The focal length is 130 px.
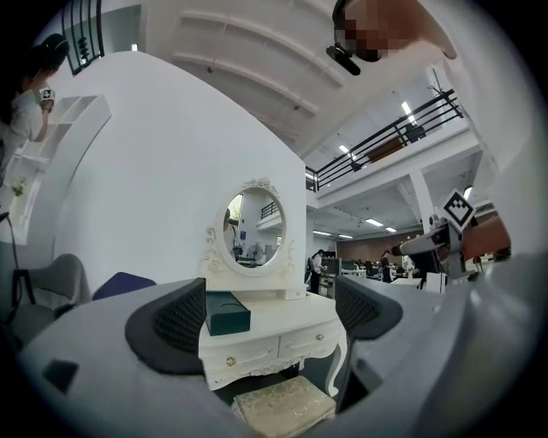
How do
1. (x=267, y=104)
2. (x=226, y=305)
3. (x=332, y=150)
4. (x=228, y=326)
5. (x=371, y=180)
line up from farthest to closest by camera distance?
(x=332, y=150), (x=267, y=104), (x=371, y=180), (x=226, y=305), (x=228, y=326)

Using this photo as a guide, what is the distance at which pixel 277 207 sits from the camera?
1.026m

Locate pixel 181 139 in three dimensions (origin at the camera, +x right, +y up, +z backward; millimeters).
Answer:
(-679, 568, -742)

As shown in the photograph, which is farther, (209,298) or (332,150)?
(332,150)

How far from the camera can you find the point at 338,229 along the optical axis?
5874mm

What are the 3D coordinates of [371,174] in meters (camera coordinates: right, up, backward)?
(1.994, 0.869, -2.217)

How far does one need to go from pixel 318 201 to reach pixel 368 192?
146.5 cm

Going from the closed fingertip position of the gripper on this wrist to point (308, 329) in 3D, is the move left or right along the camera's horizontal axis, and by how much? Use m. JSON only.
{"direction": "right", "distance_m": 0.146}

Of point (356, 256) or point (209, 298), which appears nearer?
point (209, 298)

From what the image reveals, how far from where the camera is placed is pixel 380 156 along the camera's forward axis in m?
2.293

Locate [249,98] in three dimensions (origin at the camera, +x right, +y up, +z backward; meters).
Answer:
(-0.886, 4.302, -3.707)

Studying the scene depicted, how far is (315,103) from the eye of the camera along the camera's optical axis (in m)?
3.826

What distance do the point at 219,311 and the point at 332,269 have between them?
15.196 ft

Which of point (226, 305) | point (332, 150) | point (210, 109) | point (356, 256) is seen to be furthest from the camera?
point (356, 256)

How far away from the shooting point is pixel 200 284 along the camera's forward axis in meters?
0.070

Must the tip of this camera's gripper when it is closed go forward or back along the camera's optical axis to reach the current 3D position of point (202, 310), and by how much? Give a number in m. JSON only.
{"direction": "back", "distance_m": 0.042}

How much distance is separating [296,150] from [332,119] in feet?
6.720

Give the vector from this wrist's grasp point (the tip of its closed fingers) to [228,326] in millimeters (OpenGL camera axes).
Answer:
(-158, -308, -225)

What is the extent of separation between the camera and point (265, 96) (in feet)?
11.850

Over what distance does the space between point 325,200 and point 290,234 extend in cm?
285.1

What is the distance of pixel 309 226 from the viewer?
5036 mm

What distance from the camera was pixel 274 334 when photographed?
37.8 cm

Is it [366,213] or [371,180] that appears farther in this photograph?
[366,213]

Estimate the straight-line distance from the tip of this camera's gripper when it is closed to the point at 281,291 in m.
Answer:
0.794

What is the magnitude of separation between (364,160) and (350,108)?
6.650 feet

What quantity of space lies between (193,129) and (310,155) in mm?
5791

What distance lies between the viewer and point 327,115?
12.662 ft
